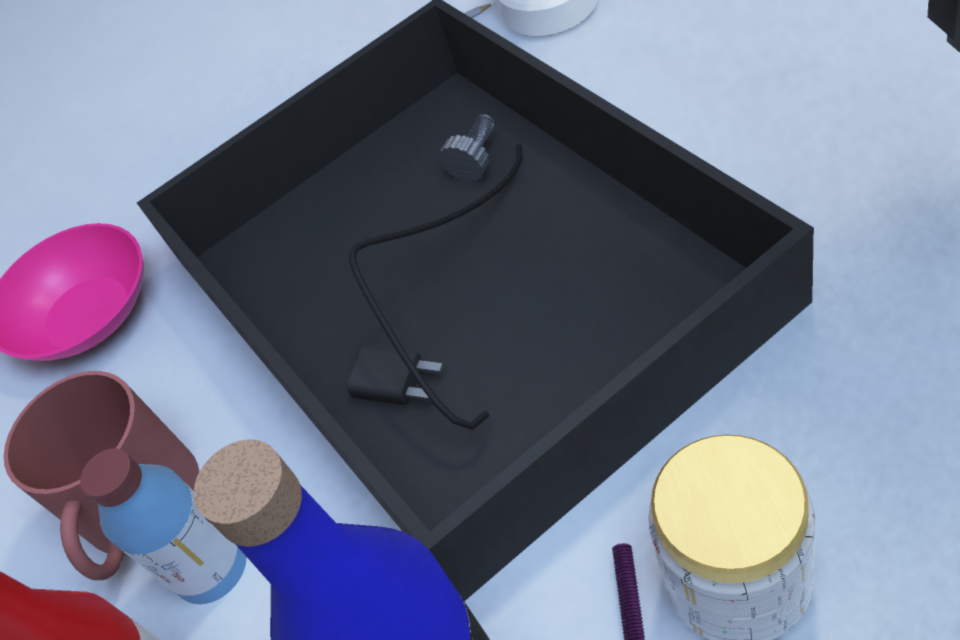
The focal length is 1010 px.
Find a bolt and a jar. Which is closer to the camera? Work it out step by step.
Bolt: pixel (468, 151), depth ≈ 78.4 cm
Jar: pixel (733, 538), depth ≈ 48.5 cm
Comparison: 48.5 < 78.4
Closer: jar
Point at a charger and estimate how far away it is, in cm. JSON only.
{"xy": [387, 376], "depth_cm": 69.2}
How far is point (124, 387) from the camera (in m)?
0.650
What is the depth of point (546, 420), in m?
0.662
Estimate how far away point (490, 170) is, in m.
0.815
